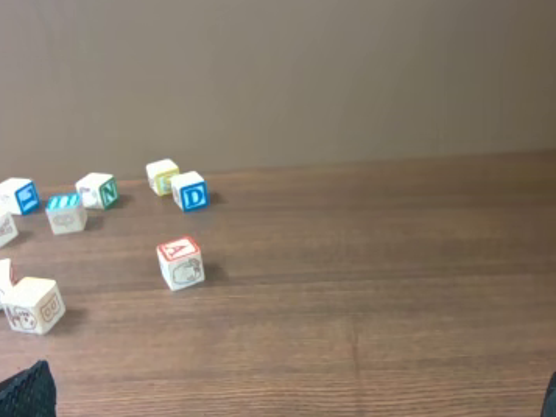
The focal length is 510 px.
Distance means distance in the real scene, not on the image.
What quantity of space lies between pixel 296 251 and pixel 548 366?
0.741ft

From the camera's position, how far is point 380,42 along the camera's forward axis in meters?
0.570

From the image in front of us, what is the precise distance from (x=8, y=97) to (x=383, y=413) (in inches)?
21.05

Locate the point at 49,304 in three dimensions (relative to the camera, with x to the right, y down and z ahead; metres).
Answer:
(-0.175, 0.074, 0.394)

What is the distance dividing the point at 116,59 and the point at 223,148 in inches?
6.20

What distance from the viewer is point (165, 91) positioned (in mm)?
592

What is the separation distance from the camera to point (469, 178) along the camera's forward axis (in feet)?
1.888

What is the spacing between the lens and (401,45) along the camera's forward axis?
1.874 ft

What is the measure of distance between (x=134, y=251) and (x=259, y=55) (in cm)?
25.9

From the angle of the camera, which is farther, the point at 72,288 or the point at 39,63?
the point at 39,63

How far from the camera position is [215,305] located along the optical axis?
1.338ft

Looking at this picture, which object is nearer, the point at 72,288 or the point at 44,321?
the point at 44,321

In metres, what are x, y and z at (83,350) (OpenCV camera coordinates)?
(-0.141, 0.104, 0.372)

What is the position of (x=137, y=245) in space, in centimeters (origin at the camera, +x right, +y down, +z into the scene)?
(-13.5, 3.6, 49.6)

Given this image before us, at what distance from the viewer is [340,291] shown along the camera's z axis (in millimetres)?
410

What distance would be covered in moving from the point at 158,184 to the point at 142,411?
1.012ft

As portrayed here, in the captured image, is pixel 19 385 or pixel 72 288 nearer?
pixel 19 385

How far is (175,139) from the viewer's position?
0.623 meters

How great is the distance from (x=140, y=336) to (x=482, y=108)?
0.475 metres

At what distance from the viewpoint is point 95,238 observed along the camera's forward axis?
513 millimetres

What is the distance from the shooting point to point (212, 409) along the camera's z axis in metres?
0.318

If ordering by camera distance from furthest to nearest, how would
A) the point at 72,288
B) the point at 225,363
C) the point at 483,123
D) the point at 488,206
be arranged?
the point at 483,123
the point at 488,206
the point at 72,288
the point at 225,363

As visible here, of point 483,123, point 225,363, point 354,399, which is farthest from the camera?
point 483,123
